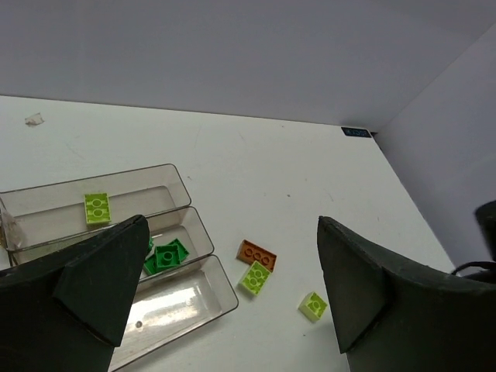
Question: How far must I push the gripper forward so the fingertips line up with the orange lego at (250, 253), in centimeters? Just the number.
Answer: 15.5

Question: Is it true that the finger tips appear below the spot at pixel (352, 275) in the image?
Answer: no

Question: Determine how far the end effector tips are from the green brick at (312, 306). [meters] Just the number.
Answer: 0.390

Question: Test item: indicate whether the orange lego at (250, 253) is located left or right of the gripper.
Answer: right

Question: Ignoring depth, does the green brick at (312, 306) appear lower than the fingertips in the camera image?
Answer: yes

